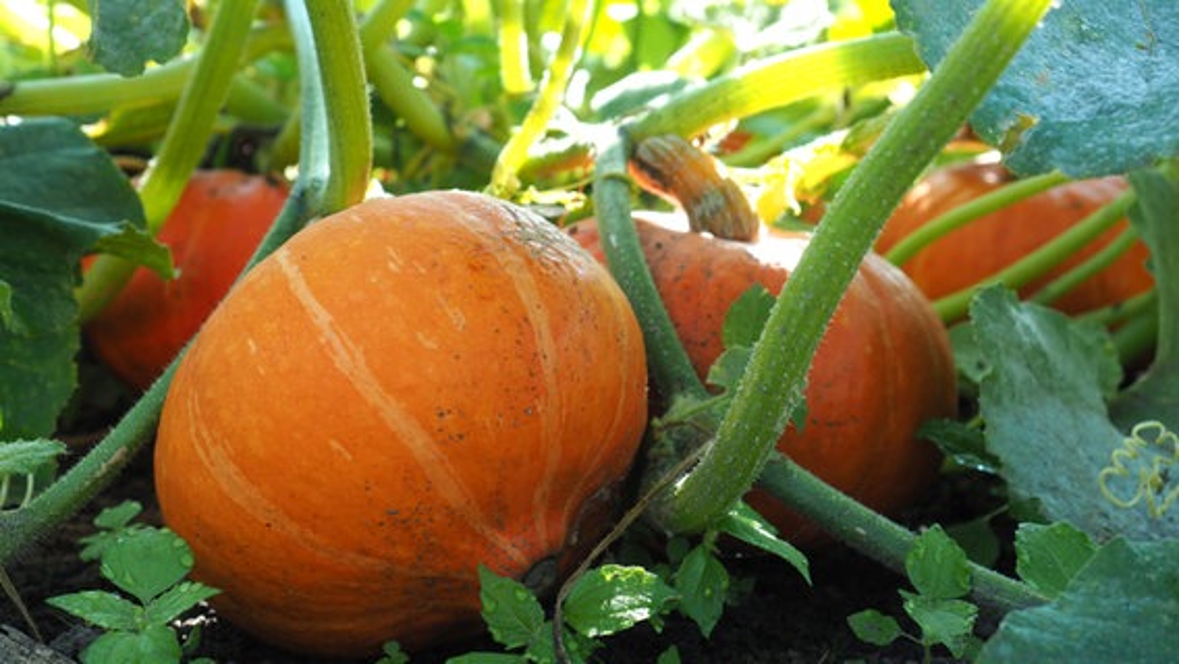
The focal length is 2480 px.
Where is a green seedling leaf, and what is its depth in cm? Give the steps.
Pixel: (615, 600)
Opposite edges: (565, 611), (671, 588)
Size in pixels = √((671 − 565)² + (611 − 588)²) = 108 px
Physical size ≈ 3.6 cm
Depth = focal length × physical size / size in pixels = 2480 × 3.6 / 108 = 82.7 cm
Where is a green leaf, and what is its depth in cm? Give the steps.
Pixel: (1053, 416)
Opposite edges: (997, 289), (1107, 538)
Size in pixels = √((1107 − 997)² + (538 − 289)²) = 272 px
Physical size ≈ 10.7 cm
Depth = focal length × physical size / size in pixels = 2480 × 10.7 / 272 = 97.6 cm
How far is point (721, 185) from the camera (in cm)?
103.9
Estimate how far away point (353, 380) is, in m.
0.845
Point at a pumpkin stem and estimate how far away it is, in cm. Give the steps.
Pixel: (694, 187)
Opposite edges: (638, 144), (756, 235)
Size in pixels = √((756 − 638)² + (235 − 144)²) = 149 px
Physical size ≈ 6.3 cm
Depth = focal length × physical size / size in pixels = 2480 × 6.3 / 149 = 104.9 cm
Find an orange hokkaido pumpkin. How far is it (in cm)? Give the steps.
Pixel: (401, 420)
Opposite edges: (198, 569), (605, 270)
Size in pixels = √((605 − 198)² + (569 − 270)²) = 505 px
Physical size ≈ 17.5 cm
Depth = focal length × physical size / size in pixels = 2480 × 17.5 / 505 = 85.9 cm
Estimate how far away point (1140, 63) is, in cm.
83.2
